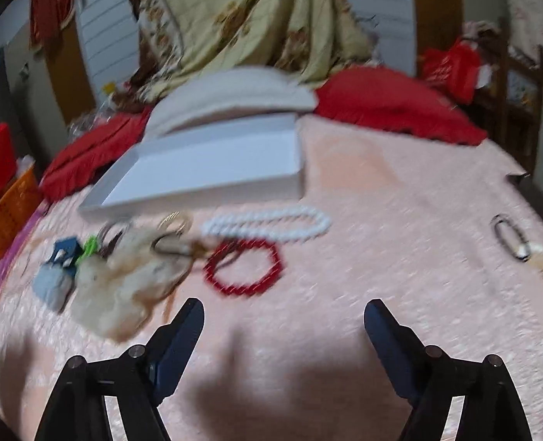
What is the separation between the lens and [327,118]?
16.19 inches

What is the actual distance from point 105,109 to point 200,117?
73.3 cm

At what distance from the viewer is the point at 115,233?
0.238m

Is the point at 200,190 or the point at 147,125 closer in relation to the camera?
the point at 200,190

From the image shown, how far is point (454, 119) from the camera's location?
1.075 feet

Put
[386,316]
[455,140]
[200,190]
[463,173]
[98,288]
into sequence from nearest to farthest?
[386,316] → [98,288] → [200,190] → [463,173] → [455,140]

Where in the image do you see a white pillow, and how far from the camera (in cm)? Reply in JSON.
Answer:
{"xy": [235, 92], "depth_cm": 41.2}

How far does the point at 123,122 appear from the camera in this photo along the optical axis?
1.393 ft

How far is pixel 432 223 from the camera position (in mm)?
193

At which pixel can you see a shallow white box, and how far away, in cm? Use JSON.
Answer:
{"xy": [215, 165], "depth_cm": 31.6}

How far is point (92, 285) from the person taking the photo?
0.154 metres

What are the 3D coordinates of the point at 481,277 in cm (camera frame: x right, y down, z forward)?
(17.8, 4.4, 13.9)

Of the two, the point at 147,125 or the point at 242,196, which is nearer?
the point at 242,196

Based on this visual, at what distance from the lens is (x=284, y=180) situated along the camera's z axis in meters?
0.218

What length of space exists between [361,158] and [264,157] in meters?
0.129

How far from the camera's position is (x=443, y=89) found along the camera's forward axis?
2.426 feet

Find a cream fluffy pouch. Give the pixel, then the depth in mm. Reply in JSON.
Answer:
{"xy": [122, 289], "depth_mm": 153}

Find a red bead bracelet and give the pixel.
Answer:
[244, 264]

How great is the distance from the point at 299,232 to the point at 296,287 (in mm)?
54

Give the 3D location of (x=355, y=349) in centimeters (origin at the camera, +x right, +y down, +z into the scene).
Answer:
(5.2, 7.9, 12.5)

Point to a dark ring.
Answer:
(510, 237)

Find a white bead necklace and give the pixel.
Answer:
[268,222]

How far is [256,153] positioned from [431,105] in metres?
0.344
